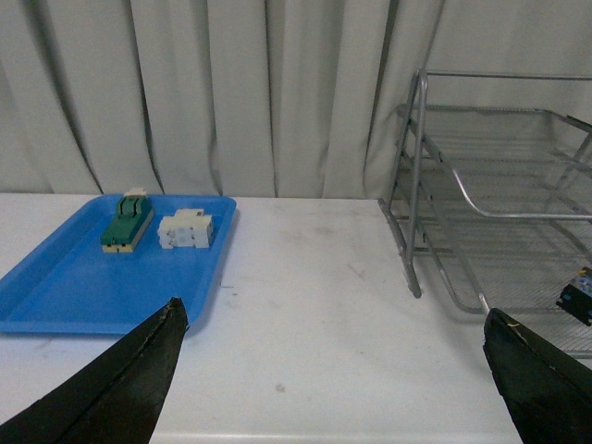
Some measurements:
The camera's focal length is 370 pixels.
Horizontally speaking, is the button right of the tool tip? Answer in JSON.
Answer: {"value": true}
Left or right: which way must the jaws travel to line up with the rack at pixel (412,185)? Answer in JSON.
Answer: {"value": "right"}
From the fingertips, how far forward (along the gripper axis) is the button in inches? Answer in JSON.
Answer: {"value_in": 8}
